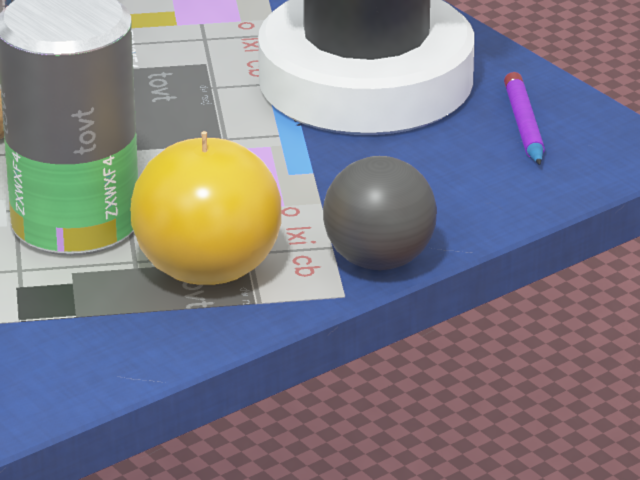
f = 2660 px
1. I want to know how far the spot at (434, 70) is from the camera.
5ft.
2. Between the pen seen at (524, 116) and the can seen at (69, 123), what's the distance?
1ft.
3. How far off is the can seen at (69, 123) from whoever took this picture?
4ft.
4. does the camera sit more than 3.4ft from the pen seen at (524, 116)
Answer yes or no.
Yes.
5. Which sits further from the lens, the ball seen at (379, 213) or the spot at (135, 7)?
The spot at (135, 7).
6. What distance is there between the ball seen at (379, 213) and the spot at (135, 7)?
1ft.
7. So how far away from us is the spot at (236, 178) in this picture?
4ft.
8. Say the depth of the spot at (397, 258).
4ft.
